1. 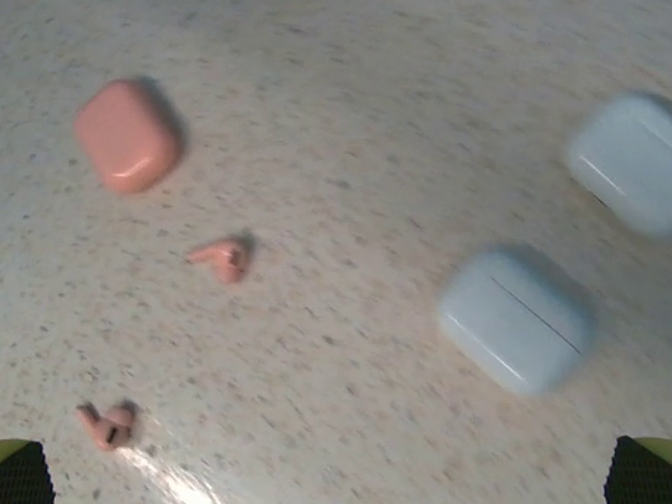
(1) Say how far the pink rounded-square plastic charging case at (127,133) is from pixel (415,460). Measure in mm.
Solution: 208
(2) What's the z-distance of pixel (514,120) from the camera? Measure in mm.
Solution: 267
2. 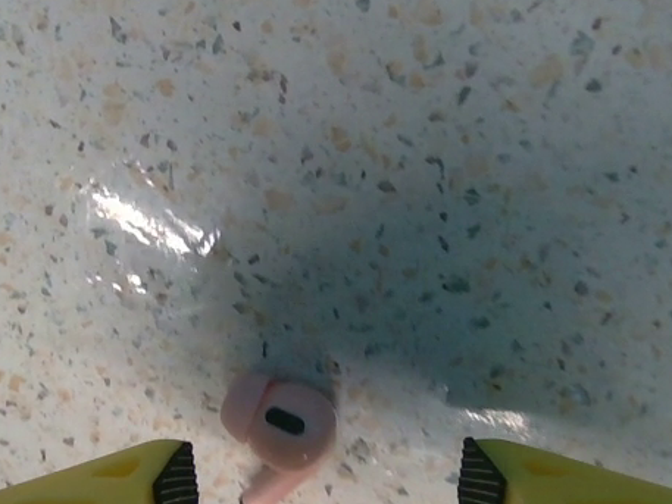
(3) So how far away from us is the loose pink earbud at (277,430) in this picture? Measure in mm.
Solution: 100
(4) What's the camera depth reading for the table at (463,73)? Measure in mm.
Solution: 89
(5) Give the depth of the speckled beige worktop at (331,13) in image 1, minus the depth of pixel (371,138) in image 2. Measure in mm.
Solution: 206
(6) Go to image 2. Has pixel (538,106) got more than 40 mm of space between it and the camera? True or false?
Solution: True
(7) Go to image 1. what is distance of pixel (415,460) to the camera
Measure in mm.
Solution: 246
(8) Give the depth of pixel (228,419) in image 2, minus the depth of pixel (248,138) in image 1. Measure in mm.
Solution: -193
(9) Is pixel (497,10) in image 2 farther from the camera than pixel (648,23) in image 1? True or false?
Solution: False
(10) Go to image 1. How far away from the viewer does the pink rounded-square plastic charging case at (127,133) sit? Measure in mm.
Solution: 288
